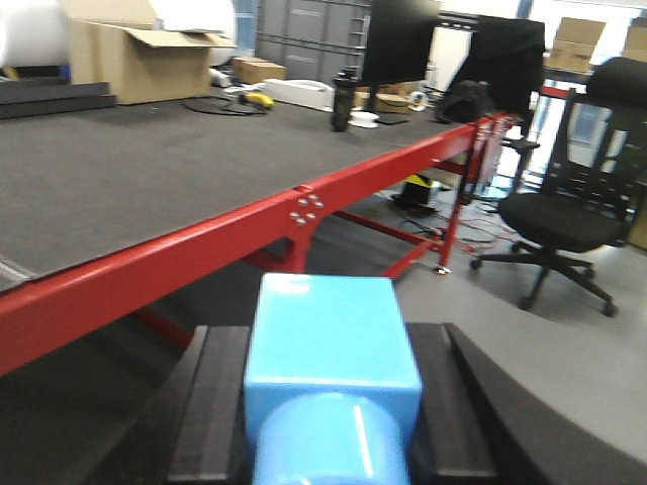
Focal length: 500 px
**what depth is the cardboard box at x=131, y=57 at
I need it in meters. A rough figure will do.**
Approximately 1.71 m.

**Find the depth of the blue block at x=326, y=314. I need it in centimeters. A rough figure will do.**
Its depth is about 10 cm.

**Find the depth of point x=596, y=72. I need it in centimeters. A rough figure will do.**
The camera is 234 cm from point x=596, y=72.

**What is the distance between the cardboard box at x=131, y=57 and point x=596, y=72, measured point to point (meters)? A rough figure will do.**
Around 2.02 m, point to point.

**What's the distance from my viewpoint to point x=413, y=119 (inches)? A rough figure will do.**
82 in.

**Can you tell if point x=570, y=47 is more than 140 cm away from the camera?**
Yes.

